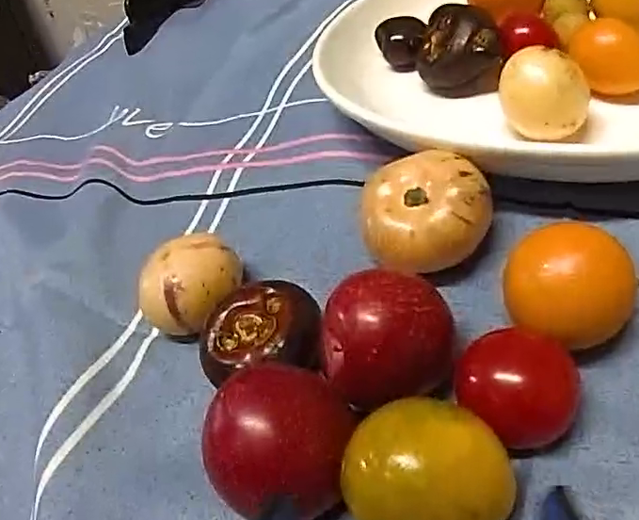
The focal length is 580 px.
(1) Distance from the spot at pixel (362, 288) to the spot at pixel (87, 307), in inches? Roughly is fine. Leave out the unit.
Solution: 6
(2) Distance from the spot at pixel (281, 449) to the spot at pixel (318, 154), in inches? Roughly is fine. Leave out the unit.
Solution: 7
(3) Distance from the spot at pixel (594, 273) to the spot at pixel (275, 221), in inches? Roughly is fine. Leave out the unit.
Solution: 6
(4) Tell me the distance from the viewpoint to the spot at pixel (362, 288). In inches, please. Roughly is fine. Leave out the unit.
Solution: 6
